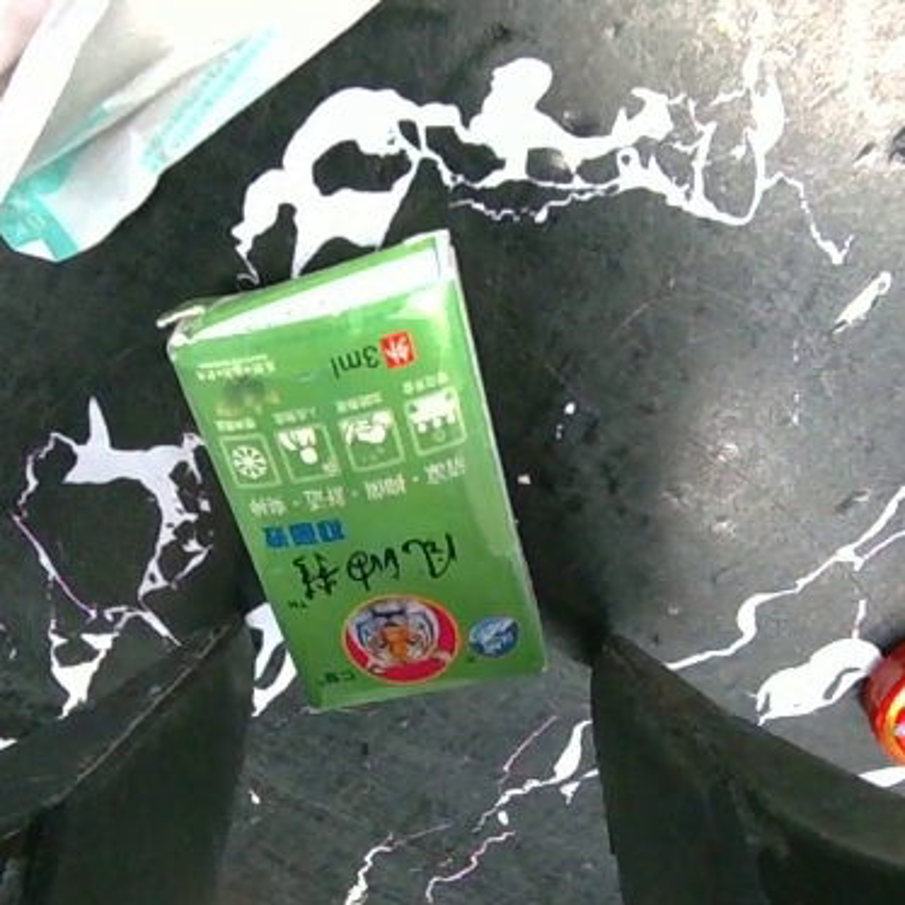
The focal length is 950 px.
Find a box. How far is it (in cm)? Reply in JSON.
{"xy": [330, 383], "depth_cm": 10.5}
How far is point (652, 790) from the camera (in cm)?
11.4
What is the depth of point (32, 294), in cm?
12.3
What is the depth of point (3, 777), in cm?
8.6
